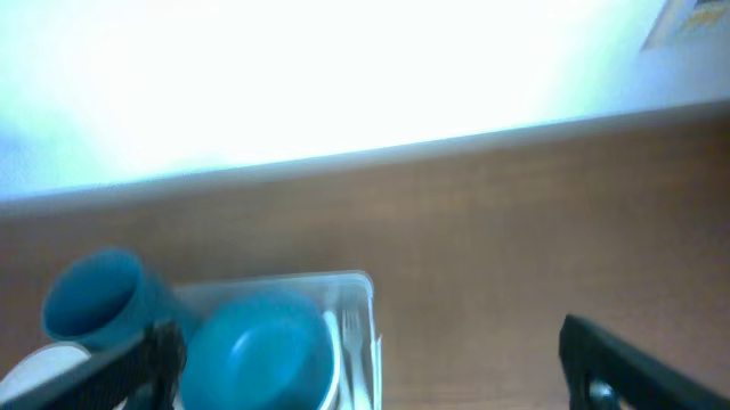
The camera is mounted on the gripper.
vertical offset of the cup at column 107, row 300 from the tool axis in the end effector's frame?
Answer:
In the gripper's own frame, the vertical correction needed to align with the cup at column 107, row 300 is 18.2 cm down.
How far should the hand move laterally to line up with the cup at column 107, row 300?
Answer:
Roughly 26.9 cm left for the cup at column 107, row 300.
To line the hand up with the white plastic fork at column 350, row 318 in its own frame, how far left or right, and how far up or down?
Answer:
In the gripper's own frame, pointing the fingers straight at the white plastic fork at column 350, row 318 calls for a shift of 1.5 cm left and 23.7 cm down.
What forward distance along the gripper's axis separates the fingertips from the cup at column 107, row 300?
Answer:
23.5 cm from the fingertips.
